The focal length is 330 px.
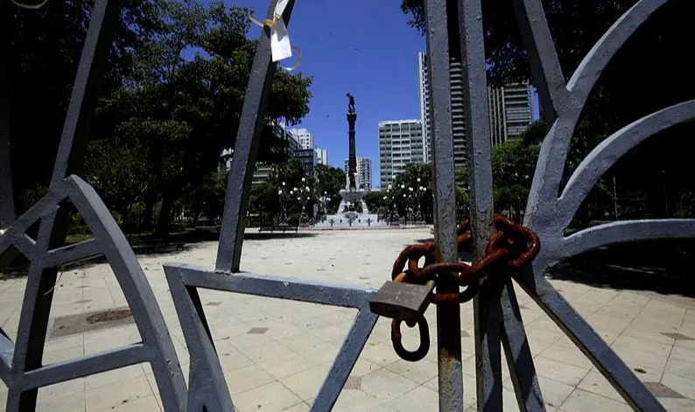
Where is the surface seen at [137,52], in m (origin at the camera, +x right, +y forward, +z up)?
(-10.80, 17.00, 7.93)

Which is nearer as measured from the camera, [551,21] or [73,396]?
[73,396]

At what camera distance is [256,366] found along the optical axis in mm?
3678

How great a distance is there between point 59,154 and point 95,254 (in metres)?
0.49

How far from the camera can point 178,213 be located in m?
51.2

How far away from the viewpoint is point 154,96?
54.9ft

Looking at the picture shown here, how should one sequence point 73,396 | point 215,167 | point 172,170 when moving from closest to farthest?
point 73,396 → point 172,170 → point 215,167

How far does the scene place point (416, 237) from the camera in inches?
829

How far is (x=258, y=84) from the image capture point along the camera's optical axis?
3.78 ft

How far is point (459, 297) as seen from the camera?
0.90 metres

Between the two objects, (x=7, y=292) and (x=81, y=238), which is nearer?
(x=7, y=292)

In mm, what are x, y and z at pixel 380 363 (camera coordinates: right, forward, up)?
(363, 3648, -1741)

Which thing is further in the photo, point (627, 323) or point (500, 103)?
point (500, 103)

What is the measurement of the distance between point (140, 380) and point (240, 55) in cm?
1860

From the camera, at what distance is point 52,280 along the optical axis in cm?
145

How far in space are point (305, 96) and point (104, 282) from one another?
15.8m

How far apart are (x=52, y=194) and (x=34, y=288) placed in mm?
393

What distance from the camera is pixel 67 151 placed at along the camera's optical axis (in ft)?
4.58

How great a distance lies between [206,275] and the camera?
1.16 metres

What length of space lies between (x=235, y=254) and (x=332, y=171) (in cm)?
7366

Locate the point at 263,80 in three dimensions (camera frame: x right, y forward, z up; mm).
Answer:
(-293, 1144, 434)

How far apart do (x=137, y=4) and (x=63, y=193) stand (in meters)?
13.2

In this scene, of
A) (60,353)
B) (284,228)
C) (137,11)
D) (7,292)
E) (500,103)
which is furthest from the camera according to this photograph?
(500,103)
